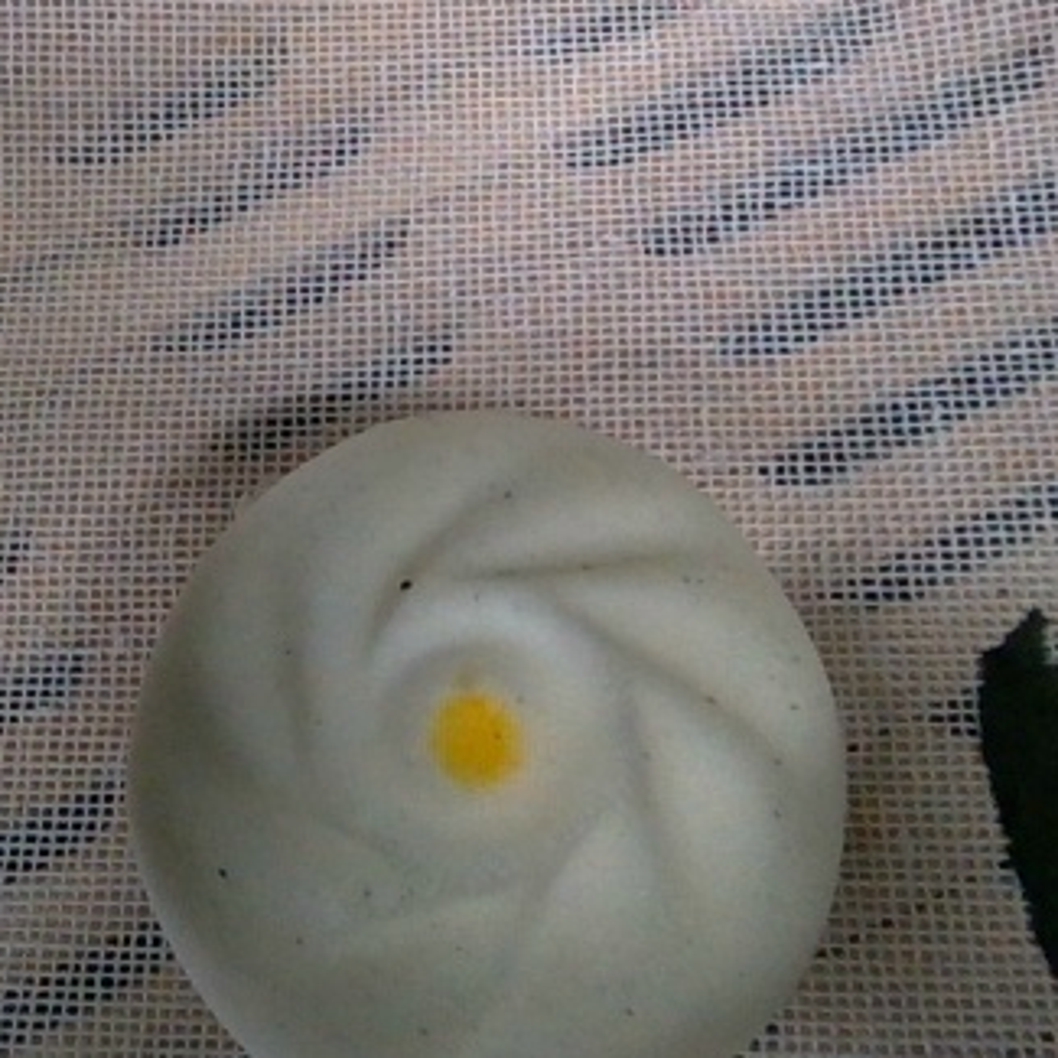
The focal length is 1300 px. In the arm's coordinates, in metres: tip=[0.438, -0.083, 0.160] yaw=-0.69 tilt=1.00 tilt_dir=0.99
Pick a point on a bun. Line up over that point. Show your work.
Bun: pixel (476, 792)
Where the gripper would land: (460, 690)
Gap right in the picture ≈ 0.002 m
Gap up in the picture ≈ -0.010 m
Picture right, in the arm's axes = (cos(yaw), sin(yaw)) = (cos(-0.69), sin(-0.69)) = (0.771, -0.637)
Picture up, in the arm's axes = (-sin(yaw), cos(yaw)) = (0.637, 0.771)
Move = gap right × picture right + gap up × picture up = 0.002 × (0.771, -0.637) + (-0.010) × (0.637, 0.771) = (-0.005, -0.009) m
Goal = tip + move = (0.438, -0.083) + (-0.005, -0.009) = (0.433, -0.092) m
Length of the move = √((-0.005)² + (-0.009)²) = 0.010 m
Already lined up (within 0.02 m)? 0.010 < 0.02, so yes
